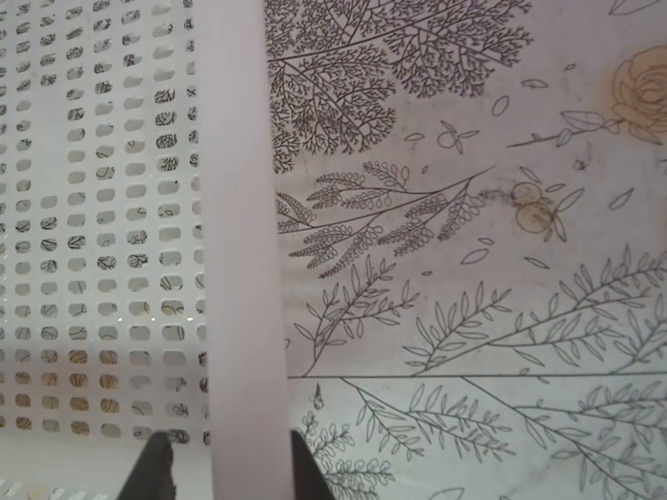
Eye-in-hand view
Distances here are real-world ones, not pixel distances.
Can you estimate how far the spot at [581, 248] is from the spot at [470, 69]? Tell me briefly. It's about 6.7 cm.
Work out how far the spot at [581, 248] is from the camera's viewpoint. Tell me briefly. I'd estimate 17.2 cm.
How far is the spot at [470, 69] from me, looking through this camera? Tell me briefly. Roughly 17.5 cm.
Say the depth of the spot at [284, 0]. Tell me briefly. Roughly 18.4 cm.
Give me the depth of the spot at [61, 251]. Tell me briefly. Estimated at 18.4 cm.
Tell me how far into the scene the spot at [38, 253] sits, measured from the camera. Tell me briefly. Depth: 18.3 cm.
